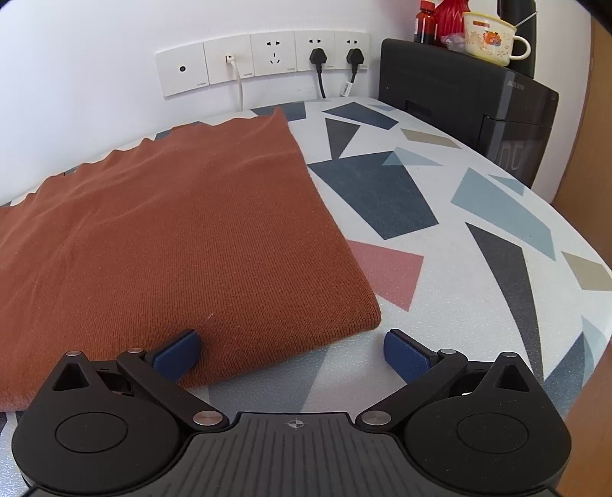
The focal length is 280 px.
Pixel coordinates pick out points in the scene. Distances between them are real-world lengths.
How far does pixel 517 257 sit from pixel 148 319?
0.289 metres

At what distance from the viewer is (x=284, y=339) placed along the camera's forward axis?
150mm

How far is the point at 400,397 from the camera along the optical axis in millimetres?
64

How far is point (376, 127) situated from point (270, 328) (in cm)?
36.8

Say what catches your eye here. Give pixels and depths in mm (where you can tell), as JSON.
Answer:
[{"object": "black appliance", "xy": [466, 95], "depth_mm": 331}, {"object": "cup", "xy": [489, 38]}]

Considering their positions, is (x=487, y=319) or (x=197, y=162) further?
(x=197, y=162)

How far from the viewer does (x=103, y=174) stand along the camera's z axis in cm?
32.3

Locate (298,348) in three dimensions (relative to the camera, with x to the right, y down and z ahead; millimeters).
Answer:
(3, 44, 149)

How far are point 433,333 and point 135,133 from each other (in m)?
0.558

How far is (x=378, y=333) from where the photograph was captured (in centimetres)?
15.9

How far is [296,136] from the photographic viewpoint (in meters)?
0.369

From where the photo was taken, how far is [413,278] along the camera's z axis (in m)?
0.186

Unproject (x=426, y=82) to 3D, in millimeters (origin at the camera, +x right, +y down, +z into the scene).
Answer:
(239, -326, 393)

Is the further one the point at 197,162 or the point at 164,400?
the point at 197,162

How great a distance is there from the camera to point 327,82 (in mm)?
507

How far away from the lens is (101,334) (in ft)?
0.504

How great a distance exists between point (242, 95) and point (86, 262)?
0.416 m

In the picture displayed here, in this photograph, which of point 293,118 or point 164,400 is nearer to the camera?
point 164,400
